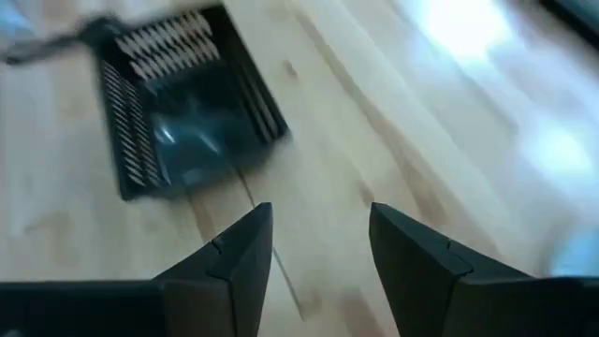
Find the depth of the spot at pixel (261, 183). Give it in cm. 24.4cm
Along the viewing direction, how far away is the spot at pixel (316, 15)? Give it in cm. 32.7cm
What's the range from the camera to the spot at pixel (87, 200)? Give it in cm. 23.9cm
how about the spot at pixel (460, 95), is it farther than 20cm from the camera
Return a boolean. True
